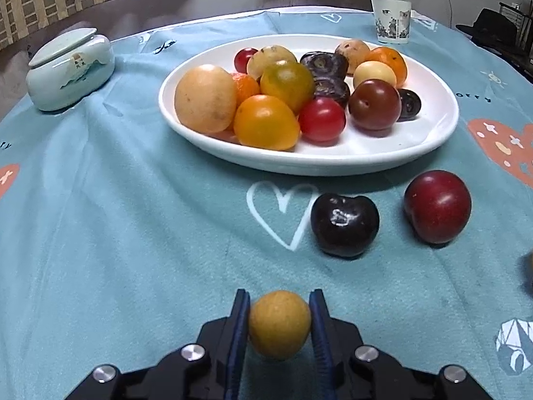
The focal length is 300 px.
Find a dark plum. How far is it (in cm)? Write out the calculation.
Pixel: (344, 225)
Endpoints: (310, 223), (379, 229)
Apparent size = sqrt((379 - 310)^2 + (229 - 223)^2) = 69 px
True size ≈ 3.5 cm
Distance from the camera = focal length * true size / apparent size = 300 * 3.5 / 69 = 15.2 cm
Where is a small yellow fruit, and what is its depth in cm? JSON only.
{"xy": [279, 326], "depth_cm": 10.2}
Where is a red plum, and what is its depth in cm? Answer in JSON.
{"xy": [438, 206], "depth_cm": 13.5}
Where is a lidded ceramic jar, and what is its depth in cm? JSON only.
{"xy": [69, 68], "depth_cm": 25.8}
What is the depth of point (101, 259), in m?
0.150
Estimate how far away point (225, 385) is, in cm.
7.2
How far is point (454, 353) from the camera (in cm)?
11.4
